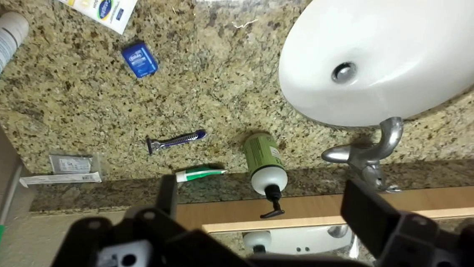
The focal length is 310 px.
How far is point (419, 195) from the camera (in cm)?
69.0
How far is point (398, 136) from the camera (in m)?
0.58
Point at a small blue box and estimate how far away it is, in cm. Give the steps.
Position in the image: (142, 63)
Edges: (130, 66), (150, 53)
Apparent size = sqrt((150 - 130)**2 + (66 - 53)**2) = 24 px
Actual size ~ 4.0 cm
Distance = focal length * actual size / apparent size = 310 * 4.0 / 24 = 51.7 cm
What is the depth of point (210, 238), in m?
0.10
